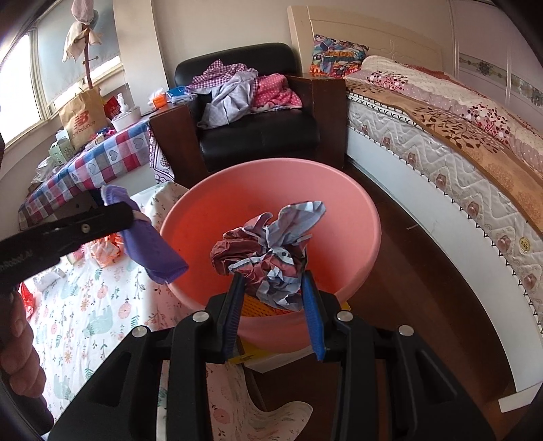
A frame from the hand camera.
Which is the more faraway one, pixel (197, 51) or pixel (185, 113)? -> pixel (197, 51)
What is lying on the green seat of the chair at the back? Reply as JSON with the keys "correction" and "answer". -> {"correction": "the seat is black, not green", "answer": "a pile of cloth or clothes"}
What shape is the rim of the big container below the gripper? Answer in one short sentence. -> Its rim is round.
The spot located at (268, 250) — depth in centimetres? No need to be exact. -> 13 cm
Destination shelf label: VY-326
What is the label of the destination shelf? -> Shelf label VY-326
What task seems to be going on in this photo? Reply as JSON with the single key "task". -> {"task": "moving crumpled cloth into or out of a basin with a gripper"}
Can you see whether pixel (168, 293) or pixel (240, 192) is farther from the camera? -> pixel (240, 192)
